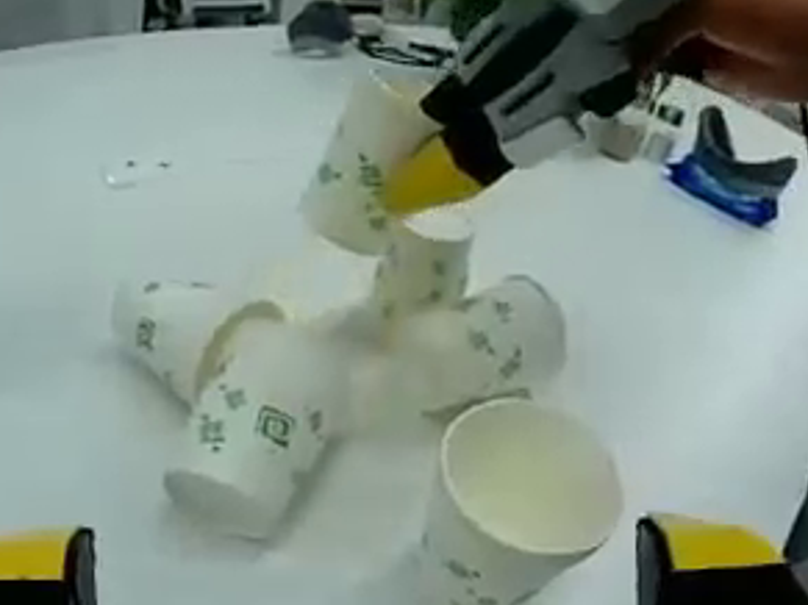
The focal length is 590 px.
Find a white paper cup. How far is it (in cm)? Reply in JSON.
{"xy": [423, 270], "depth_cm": 36.6}
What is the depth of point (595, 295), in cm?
48.9
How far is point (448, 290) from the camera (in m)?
0.375
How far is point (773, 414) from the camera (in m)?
0.378
